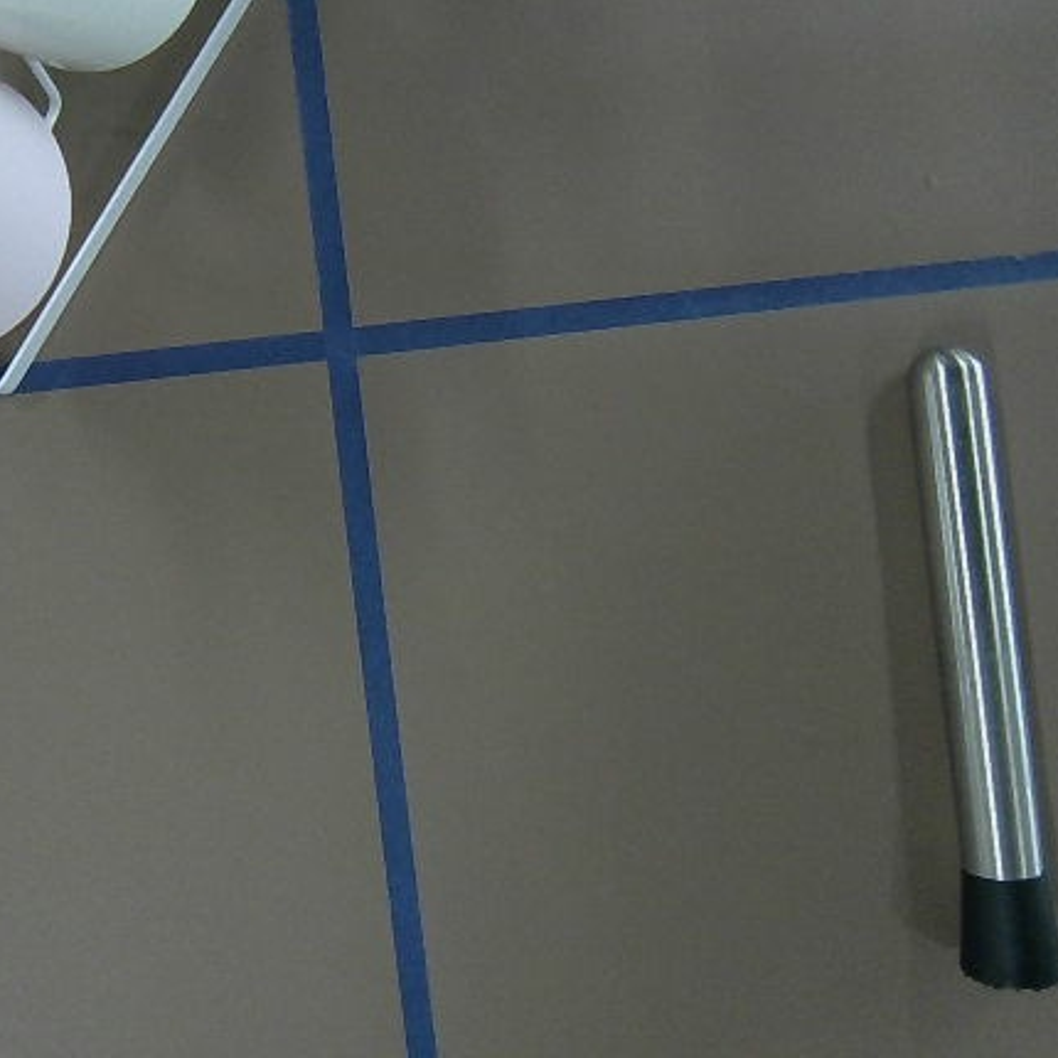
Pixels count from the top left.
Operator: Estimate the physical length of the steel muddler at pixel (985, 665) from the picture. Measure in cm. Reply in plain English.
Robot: 21.5 centimetres, roughly.
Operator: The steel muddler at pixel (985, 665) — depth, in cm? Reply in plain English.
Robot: Looks like 38.3 centimetres.
